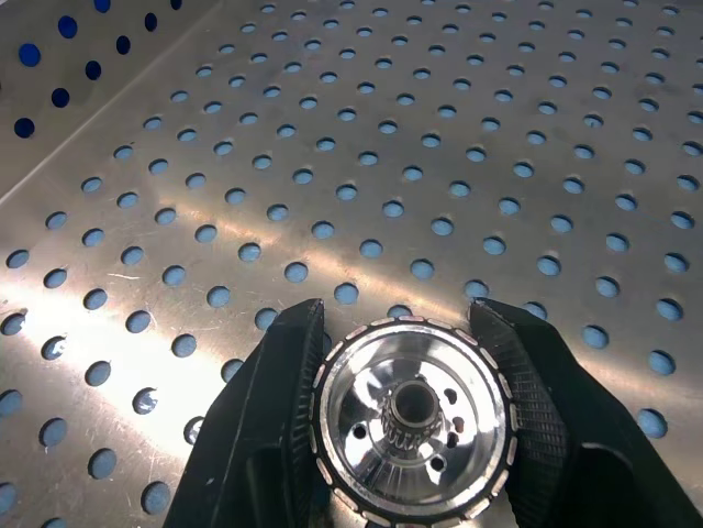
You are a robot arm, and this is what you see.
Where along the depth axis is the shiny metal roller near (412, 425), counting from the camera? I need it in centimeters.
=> Around 7.9 cm.
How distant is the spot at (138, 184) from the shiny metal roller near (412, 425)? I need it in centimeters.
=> Looks like 11.6 cm.
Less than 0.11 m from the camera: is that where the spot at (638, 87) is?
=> No.
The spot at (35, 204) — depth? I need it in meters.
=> The camera is 0.140 m from the spot at (35, 204).
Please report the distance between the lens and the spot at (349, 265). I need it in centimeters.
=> Close to 12.3 cm.
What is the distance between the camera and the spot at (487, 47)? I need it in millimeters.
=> Approximately 173 mm.
